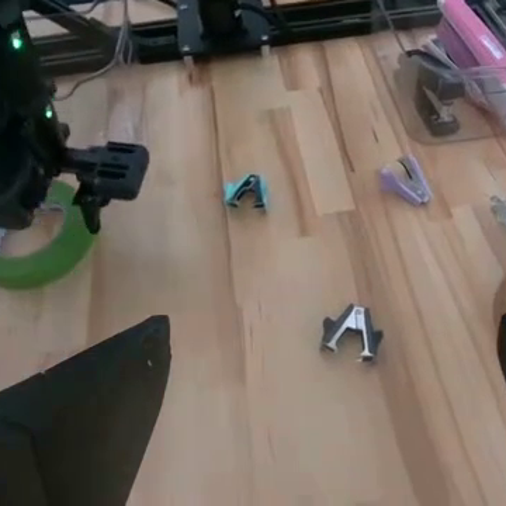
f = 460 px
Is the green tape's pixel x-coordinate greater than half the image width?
no

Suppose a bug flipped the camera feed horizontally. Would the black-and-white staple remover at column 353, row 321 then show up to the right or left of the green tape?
left

